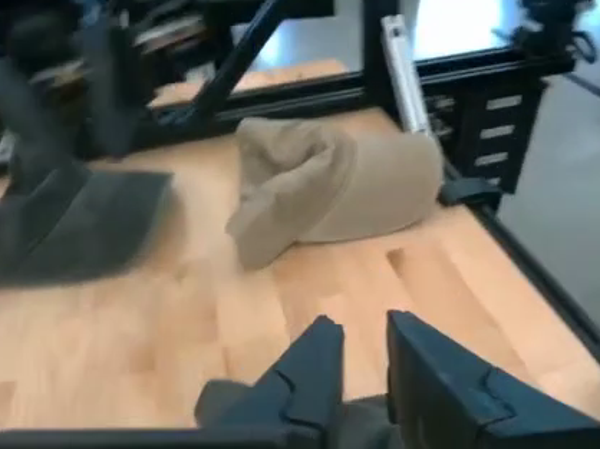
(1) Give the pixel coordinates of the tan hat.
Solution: (335, 184)
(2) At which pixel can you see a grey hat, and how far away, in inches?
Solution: (42, 231), 15.0 inches
